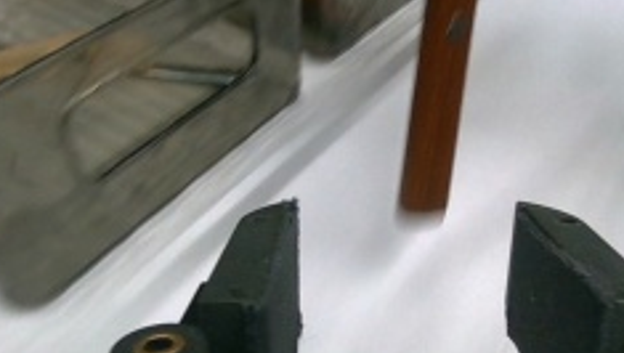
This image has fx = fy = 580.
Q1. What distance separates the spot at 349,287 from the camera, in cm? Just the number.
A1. 19.7

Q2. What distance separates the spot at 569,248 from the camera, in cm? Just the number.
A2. 7.9

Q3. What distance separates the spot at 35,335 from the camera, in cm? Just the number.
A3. 18.4

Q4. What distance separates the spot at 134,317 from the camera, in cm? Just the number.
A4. 18.8

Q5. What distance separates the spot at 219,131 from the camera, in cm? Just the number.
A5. 23.0

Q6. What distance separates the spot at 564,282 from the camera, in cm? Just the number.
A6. 7.6

